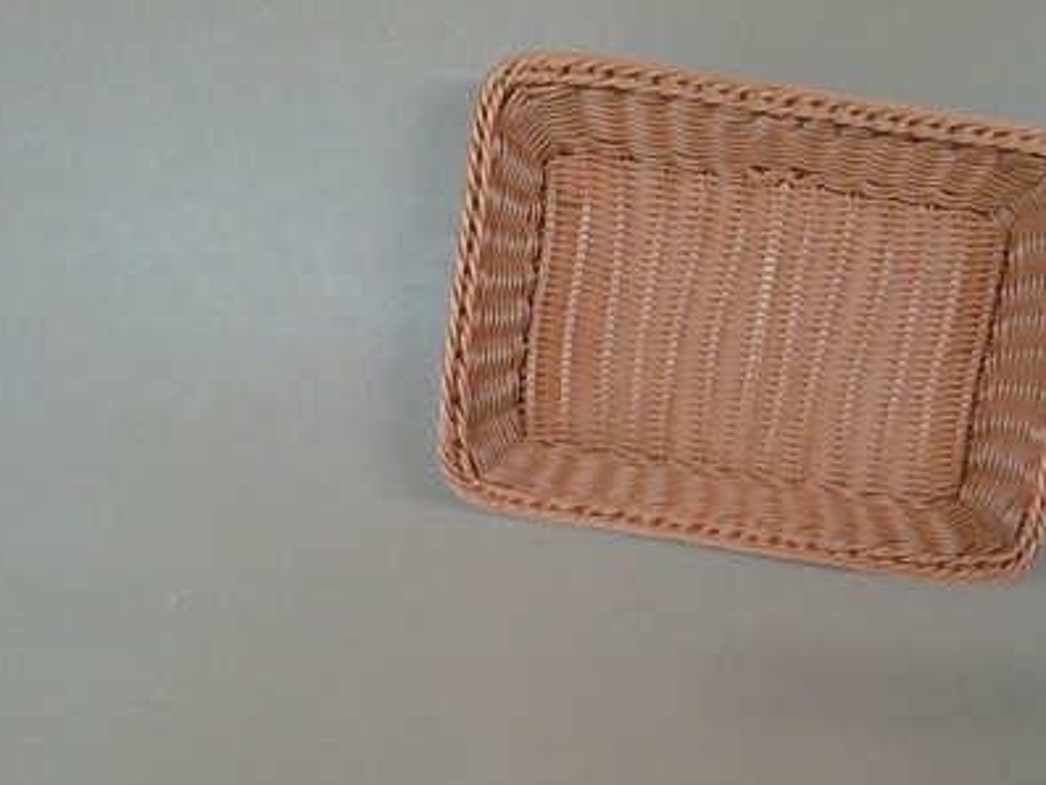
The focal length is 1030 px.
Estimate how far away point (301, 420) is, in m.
0.625
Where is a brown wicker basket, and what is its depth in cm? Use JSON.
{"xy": [768, 317], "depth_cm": 60.8}
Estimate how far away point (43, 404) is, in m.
0.624
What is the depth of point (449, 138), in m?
0.599
